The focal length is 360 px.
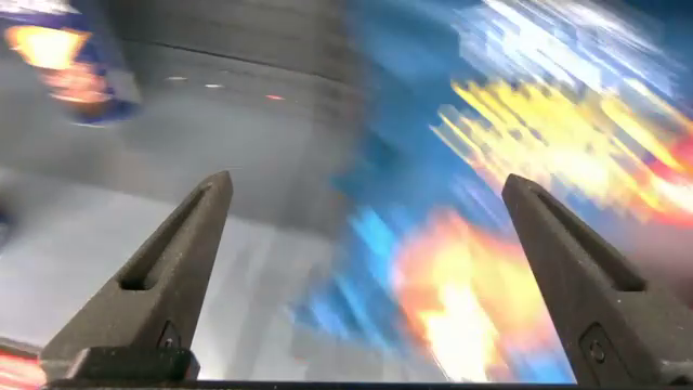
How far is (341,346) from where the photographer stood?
0.877ft

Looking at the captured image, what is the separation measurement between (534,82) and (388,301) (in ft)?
0.59

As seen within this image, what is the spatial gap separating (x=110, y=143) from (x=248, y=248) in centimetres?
22.2

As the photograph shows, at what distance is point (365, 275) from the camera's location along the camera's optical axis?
0.25 metres

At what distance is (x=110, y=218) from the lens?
1.078 ft

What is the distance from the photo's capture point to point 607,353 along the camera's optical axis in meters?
0.07

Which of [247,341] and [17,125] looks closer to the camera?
[247,341]

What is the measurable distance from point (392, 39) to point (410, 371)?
24.1cm

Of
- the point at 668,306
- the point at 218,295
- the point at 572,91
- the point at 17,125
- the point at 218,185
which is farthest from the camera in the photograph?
the point at 17,125

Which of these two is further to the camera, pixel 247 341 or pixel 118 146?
pixel 118 146

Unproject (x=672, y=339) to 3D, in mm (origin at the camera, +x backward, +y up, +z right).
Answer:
(-65, -27, 61)

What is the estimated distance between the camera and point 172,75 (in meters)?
0.46

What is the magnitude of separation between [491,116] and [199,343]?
264mm

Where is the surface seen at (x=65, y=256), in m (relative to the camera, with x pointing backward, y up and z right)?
(-0.298, -0.053, -0.238)

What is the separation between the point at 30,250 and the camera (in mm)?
298

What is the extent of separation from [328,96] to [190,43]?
0.567 feet

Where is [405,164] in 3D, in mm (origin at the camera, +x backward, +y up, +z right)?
(-252, 21, 43)

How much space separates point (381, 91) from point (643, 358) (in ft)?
0.75

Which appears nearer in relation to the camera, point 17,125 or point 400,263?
point 400,263

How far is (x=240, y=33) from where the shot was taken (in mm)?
392

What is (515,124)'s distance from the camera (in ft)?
0.78

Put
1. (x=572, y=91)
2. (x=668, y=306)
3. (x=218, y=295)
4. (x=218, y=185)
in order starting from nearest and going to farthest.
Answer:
(x=668, y=306)
(x=218, y=185)
(x=572, y=91)
(x=218, y=295)

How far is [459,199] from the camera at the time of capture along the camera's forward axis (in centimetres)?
24.2
